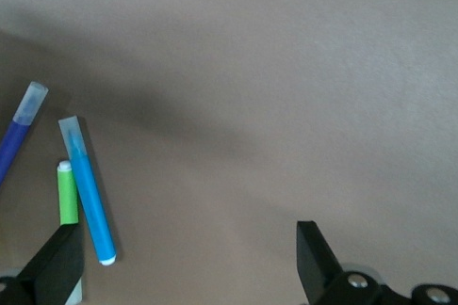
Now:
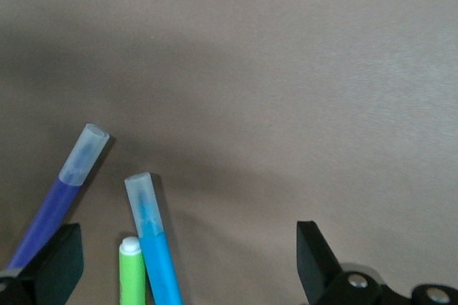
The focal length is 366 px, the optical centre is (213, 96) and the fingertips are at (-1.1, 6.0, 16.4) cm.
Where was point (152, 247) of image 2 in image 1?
[78, 165]
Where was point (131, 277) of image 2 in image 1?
[65, 186]
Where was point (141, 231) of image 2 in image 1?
[71, 154]
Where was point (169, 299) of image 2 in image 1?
[91, 201]
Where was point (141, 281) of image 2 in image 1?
[73, 190]
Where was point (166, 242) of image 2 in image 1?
[88, 161]
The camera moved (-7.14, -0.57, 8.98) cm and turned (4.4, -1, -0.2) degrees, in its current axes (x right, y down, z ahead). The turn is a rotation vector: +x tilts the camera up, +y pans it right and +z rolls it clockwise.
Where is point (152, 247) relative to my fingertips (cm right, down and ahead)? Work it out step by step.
In image 1: (78, 165)
Lens distortion: small
Corrected for the turn = (78, 165) rotated by (-4.4, 1, 0.2) degrees = (83, 194)
Parallax in x = 83 − 152 = -69 px
Pixels from centre = 83 − 213 = -130 px
Depth = (focal length × move right − pixels from centre × move ahead) ÷ parallax = (366 × (-7.14) − (-130) × 8.98) ÷ (-69) = (-2613.24 − (-1167.4)) ÷ (-69) = -1445.84 ÷ (-69) = 21.0 cm
Right of the camera = (x − centre x) × depth ÷ focal length = (152 − 213) × 21.0 ÷ 366 = -3.5 cm
Down from the camera = (y − centre y) × depth ÷ focal length = (247 − 96) × 21.0 ÷ 366 = 8.7 cm
Offset = (right, down, depth) − fingertips = (-3.5, 8.7, 21.0) − (-1.1, 6.0, 16.4) = (-2.4, 2.7, 4.6) cm
Would the fingertips close on that exact spot? no
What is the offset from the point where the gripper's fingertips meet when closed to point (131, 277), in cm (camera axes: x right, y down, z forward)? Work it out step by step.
In image 1: (65, 186)
Lens distortion: small
Corrected for the turn = (65, 186) rotated by (-4.4, 1, 0.2) degrees = (69, 215)
Parallax in x = 69 − 131 = -62 px
Pixels from centre = 69 − 213 = -144 px
Depth = (focal length × move right − pixels from centre × move ahead) ÷ parallax = (366 × (-7.14) − (-144) × 8.98) ÷ (-62) = (-2613.24 − (-1293.12)) ÷ (-62) = -1320.12 ÷ (-62) = 21.3 cm
Right of the camera = (x − centre x) × depth ÷ focal length = (131 − 213) × 21.3 ÷ 366 = -4.8 cm
Down from the camera = (y − centre y) × depth ÷ focal length = (277 − 96) × 21.3 ÷ 366 = 10.5 cm
Offset = (right, down, depth) − fingertips = (-4.8, 10.5, 21.3) − (-1.1, 6.0, 16.4) = (-3.7, 4.5, 4.9) cm
Would the fingertips close on that exact spot? no
